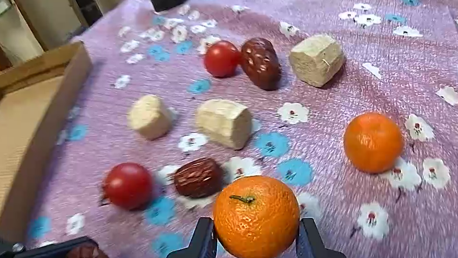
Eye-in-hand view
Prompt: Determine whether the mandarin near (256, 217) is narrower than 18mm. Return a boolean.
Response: false

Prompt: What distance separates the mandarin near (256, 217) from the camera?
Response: The mandarin near (256, 217) sits about 10.8cm away.

